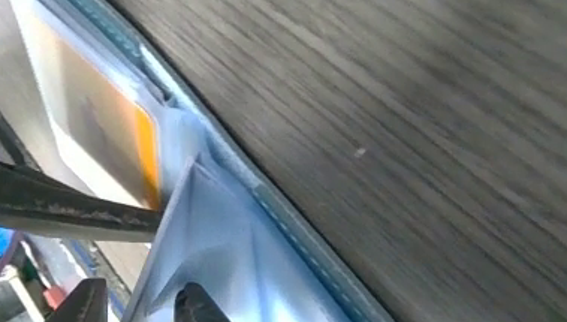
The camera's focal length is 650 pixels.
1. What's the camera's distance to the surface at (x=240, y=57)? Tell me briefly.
Roughly 0.12m.
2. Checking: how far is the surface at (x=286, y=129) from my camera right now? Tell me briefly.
Estimated at 0.12m.
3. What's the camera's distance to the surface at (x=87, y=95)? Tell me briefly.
About 0.18m from the camera.
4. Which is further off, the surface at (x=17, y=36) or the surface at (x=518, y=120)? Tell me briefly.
the surface at (x=17, y=36)
